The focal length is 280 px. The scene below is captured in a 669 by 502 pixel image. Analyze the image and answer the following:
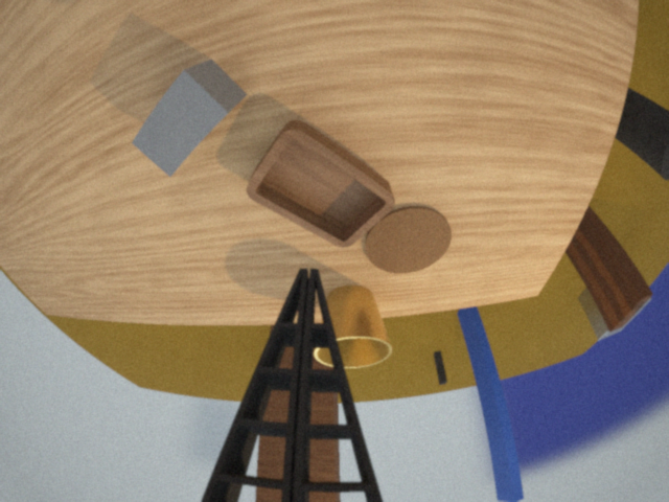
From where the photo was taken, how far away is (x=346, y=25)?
14.2 cm

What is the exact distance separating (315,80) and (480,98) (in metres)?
0.125

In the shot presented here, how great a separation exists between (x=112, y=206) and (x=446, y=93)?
0.335 m

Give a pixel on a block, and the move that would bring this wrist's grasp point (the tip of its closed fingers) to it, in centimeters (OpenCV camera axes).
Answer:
[187,114], offset (-7.9, -9.3, 2.8)

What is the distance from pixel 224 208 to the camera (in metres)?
0.247

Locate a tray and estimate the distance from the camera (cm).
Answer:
[320, 185], 23.0 cm

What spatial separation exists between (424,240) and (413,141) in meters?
0.106

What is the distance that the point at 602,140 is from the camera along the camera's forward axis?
0.592 feet

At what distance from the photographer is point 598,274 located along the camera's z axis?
1.080 meters

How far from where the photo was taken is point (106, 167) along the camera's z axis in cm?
20.3

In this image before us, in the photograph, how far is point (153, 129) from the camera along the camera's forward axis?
5.65 inches

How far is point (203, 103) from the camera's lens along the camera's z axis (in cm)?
13.7

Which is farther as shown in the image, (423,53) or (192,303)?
(192,303)

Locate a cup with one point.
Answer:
(355,322)

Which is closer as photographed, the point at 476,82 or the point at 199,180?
the point at 476,82

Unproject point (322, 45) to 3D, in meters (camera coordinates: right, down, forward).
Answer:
(-0.008, -0.136, 0.152)

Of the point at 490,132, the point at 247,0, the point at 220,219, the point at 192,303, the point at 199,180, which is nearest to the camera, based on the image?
the point at 247,0

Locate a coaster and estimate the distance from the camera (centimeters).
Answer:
(408,240), 27.4 centimeters

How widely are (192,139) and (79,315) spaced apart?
1.838 feet

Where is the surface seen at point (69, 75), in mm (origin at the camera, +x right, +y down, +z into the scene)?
(-230, -152, 131)

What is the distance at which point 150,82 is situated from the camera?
0.512 ft
